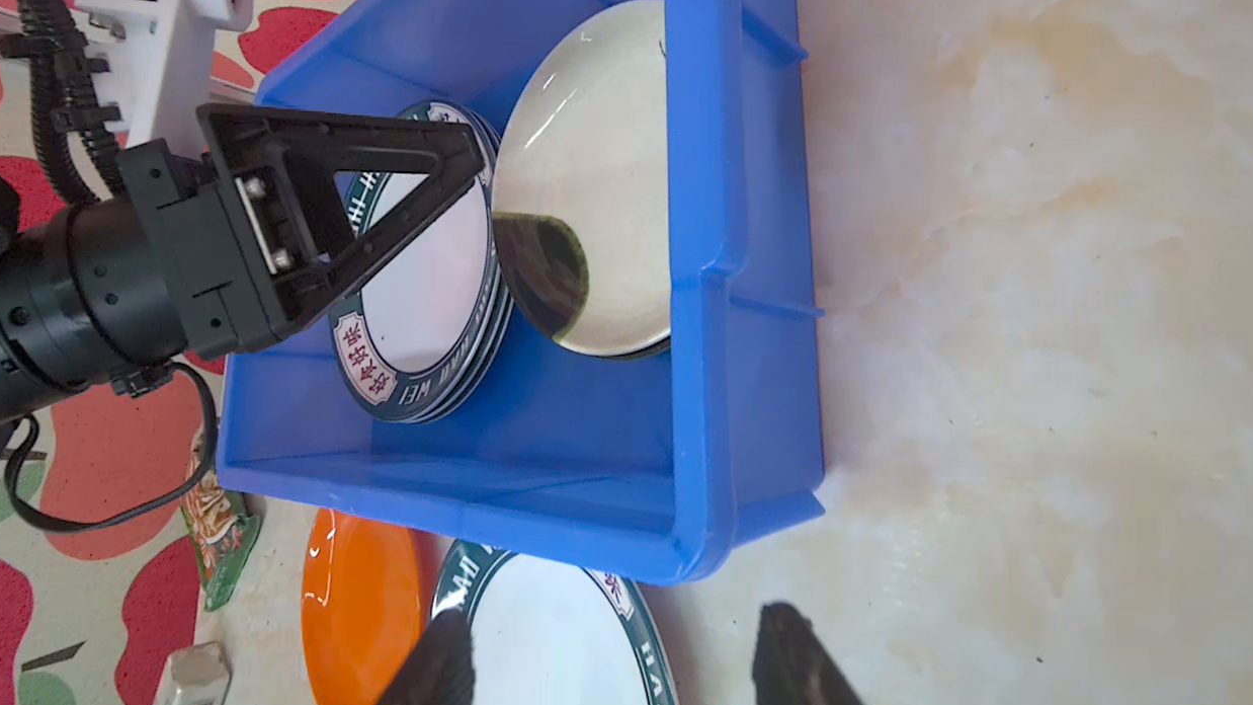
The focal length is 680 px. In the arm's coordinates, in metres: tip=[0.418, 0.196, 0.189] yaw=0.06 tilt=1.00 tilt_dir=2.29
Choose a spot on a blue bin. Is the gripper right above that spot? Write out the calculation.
Blue bin: at (718, 441)
Going straight down, the gripper lands at: (976, 531)
Error right in the image ≈ -0.033 m
Error up in the image ≈ 0.027 m
Image right, in the arm's axes = (cos(yaw), sin(yaw)) = (cos(0.06), sin(0.06)) = (0.998, 0.060)
Image up, in the arm's axes = (-sin(yaw), cos(yaw)) = (-0.060, 0.998)
Move = error right * image right + error up * image up = -0.033 * (0.998, 0.060) + 0.027 * (-0.060, 0.998) = (-0.035, 0.025) m
Target = tip + move = (0.418, 0.196) + (-0.035, 0.025) = (0.383, 0.221) m
Length of the move = sqrt((-0.035)^2 + 0.025^2) = 0.043 m
Lined up (within 0.02 m)? 0.043 >= 0.02, so no
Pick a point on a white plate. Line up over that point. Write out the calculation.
White plate: at (583, 162)
Going straight down, the gripper lands at: (976, 531)
Error right in the image ≈ -0.155 m
Error up in the image ≈ 0.155 m
Image right, in the arm's axes = (cos(yaw), sin(yaw)) = (cos(0.06), sin(0.06)) = (0.998, 0.060)
Image up, in the arm's axes = (-sin(yaw), cos(yaw)) = (-0.060, 0.998)
Move = error right * image right + error up * image up = -0.155 * (0.998, 0.060) + 0.155 * (-0.060, 0.998) = (-0.164, 0.145) m
Target = tip + move = (0.418, 0.196) + (-0.164, 0.145) = (0.254, 0.341) m
Length of the move = sqrt((-0.164)^2 + 0.145^2) = 0.219 m
Already lined up (within 0.02 m)? 0.219 >= 0.02, so no
